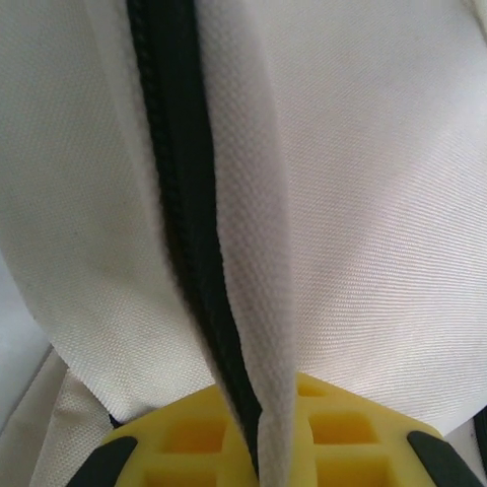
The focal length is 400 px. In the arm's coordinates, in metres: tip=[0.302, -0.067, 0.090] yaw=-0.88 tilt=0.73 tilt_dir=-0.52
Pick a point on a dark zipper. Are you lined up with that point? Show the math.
Dark zipper: pixel (164, 24)
Where the gripper would land if it went straight down: (207, 343)
Error right in the image ≈ -0.025 m
Error up in the image ≈ 0.073 m
Image right, in the arm's axes = (cos(yaw), sin(yaw)) = (cos(-0.88), sin(-0.88)) = (0.637, -0.771)
Image up, in the arm's axes = (-sin(yaw), cos(yaw)) = (0.771, 0.637)
Move = error right × image right + error up × image up = -0.025 × (0.637, -0.771) + 0.073 × (0.771, 0.637) = (0.040, 0.066) m
New position = tip + move = (0.302, -0.067) + (0.040, 0.066) = (0.342, -0.001) m
Distance to move = √(0.040² + 0.066²) = 0.077 m
Lined up (within 0.02 m)? 0.077 ≥ 0.02, so no
